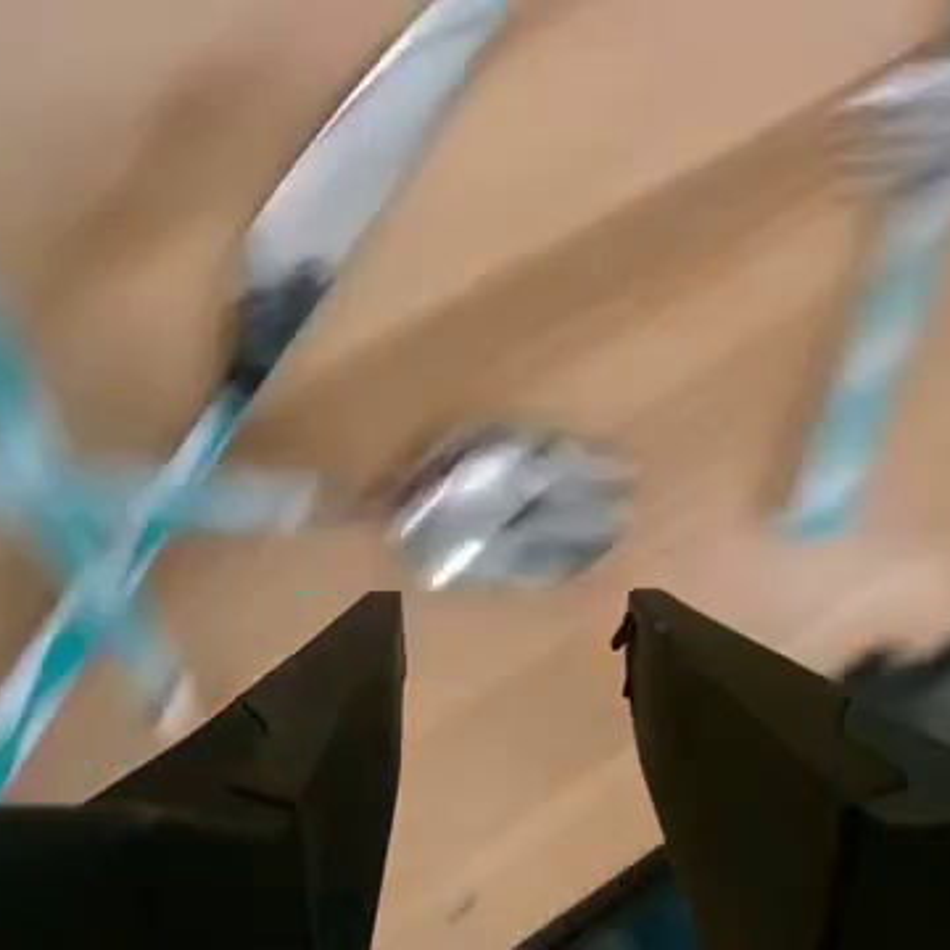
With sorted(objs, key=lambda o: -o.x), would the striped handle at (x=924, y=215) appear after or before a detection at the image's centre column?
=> before
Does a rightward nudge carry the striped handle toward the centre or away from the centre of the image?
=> away from the centre
